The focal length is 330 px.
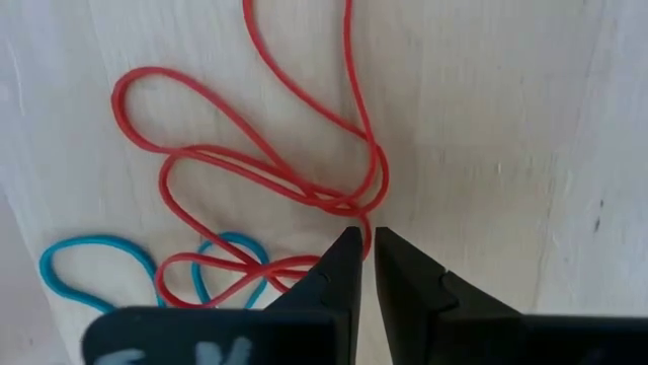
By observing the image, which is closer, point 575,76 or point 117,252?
point 575,76

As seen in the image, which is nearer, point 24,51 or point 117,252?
point 24,51

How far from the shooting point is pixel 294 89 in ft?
0.313

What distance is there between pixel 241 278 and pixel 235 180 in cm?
3.6

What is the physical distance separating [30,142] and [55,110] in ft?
0.051

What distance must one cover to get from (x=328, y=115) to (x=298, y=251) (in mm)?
48

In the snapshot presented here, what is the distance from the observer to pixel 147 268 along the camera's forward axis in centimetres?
11.8

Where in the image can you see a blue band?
(86,273)

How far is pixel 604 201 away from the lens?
102mm

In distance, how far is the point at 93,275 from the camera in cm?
12.3

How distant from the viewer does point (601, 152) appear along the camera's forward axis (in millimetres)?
97

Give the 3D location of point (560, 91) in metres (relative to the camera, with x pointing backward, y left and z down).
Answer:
(-0.093, -0.067, -0.027)

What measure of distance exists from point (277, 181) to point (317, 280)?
45 mm

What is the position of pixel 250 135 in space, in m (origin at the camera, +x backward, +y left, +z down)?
(-0.100, 0.023, -0.016)

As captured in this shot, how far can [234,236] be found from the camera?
4.46 inches

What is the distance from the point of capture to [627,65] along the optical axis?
3.52 inches

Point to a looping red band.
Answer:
(253, 166)

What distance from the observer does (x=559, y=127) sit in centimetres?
9.6
